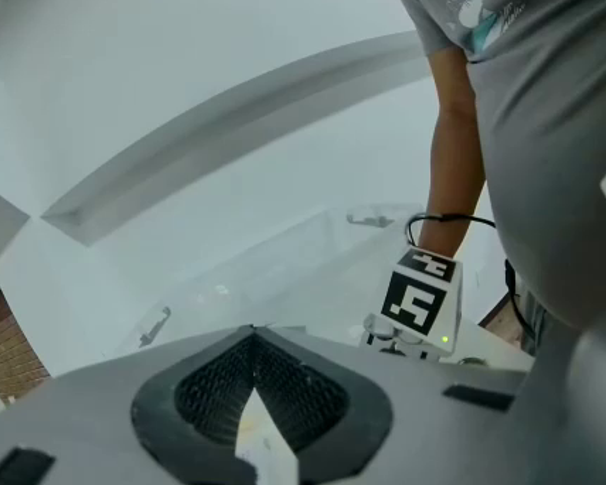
The distance between the lens and the spot at pixel (268,20) is 40.7 centimeters.
The distance between the lens and the spot at pixel (164,184) is 58.4 centimeters.
The distance between the lens and the spot at pixel (307,79) is 62.1 centimeters.
The distance between the lens and the spot at pixel (140,300) is 64.1 centimeters.
The distance between the lens and the spot at pixel (237,92) is 48.8 centimeters.
The distance between the lens and the spot at pixel (360,95) is 68.2 centimeters.
The z-distance from the camera to the spot at pixel (71,130) is 34.3 centimeters.
